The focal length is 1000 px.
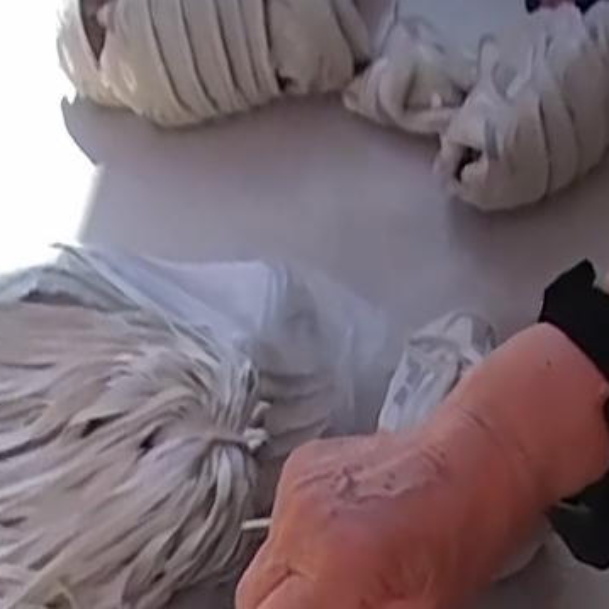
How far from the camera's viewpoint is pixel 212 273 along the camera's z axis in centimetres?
87.6

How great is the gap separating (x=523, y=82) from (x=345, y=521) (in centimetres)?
81.5

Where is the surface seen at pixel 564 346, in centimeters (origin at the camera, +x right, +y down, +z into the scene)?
(8.6, 1.4, 32.8)

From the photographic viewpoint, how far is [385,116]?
1204 millimetres

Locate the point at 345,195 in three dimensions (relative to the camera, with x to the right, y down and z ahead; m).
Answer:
(0.045, -0.120, 1.116)

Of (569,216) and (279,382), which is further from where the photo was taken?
(569,216)

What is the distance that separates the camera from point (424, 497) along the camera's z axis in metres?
0.313

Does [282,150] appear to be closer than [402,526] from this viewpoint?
No

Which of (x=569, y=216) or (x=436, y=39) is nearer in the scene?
(x=569, y=216)

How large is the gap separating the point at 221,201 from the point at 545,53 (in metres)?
0.399

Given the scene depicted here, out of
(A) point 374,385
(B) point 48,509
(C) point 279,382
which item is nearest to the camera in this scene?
(B) point 48,509

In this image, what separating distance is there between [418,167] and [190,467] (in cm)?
59.5

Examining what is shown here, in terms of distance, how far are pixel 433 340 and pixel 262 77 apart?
50.3cm

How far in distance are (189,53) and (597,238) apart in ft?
1.677

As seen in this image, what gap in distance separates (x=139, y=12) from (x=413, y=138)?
0.332 metres

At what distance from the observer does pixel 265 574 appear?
326 mm

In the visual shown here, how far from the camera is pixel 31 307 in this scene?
2.500 feet

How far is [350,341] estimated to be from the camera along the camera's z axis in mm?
930

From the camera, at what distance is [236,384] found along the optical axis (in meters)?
0.677

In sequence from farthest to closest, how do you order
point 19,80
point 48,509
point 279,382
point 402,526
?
point 19,80
point 279,382
point 48,509
point 402,526

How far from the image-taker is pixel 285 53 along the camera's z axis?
115.7 cm

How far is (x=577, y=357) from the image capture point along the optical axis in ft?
1.060

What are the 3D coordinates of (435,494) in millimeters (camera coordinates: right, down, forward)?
(42, 60, 314)
